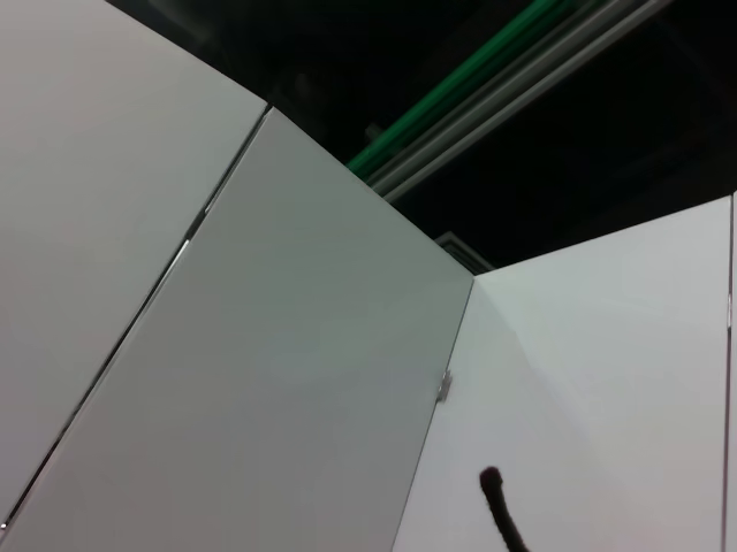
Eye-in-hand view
The depth of the surface at (699, 162) is 2.01 m.
From the surface at (515, 475) to the surface at (466, 159) it is 1.71 m.
The z-distance from the camera to the surface at (701, 229) is 0.76 m.
